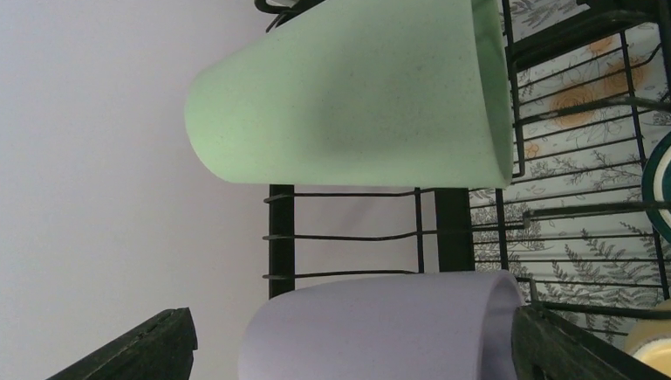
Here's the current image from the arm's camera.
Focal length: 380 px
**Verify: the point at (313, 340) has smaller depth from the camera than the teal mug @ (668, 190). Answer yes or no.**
Yes.

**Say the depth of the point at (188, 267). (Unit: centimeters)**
30 cm.

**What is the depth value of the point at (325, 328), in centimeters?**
13 cm.

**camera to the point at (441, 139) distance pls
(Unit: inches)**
4 in.

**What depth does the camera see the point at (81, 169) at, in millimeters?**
261 mm.

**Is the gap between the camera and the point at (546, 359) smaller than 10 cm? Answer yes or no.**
Yes.

